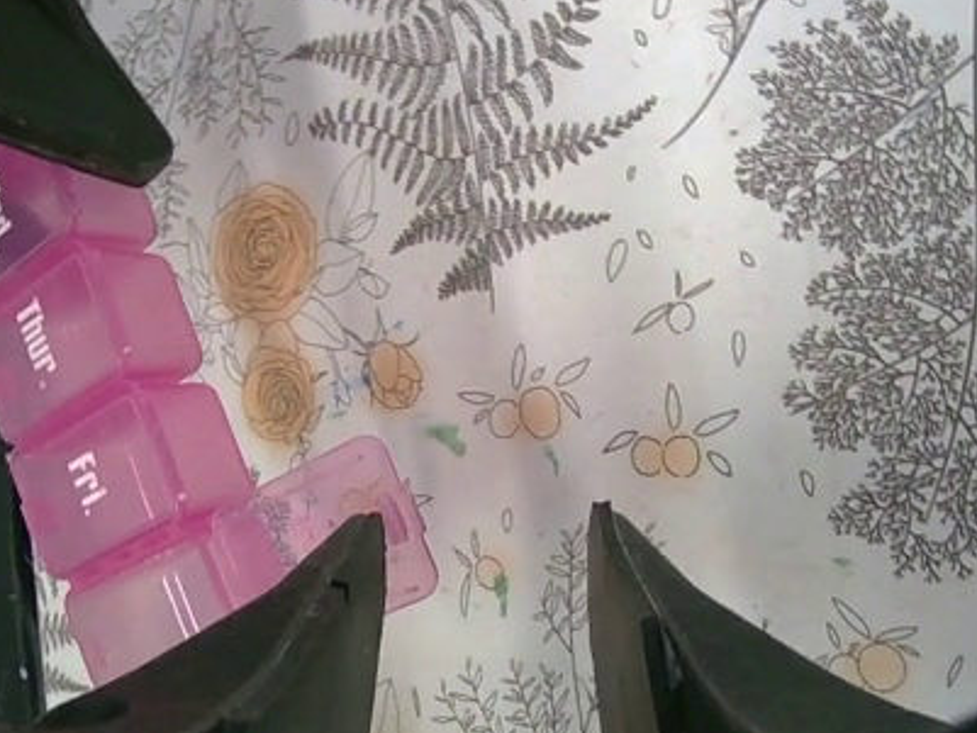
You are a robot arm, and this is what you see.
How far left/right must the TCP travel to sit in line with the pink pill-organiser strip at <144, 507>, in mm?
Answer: 59 millimeters to the left.
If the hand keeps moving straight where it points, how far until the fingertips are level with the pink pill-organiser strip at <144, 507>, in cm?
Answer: 1.2 centimeters.
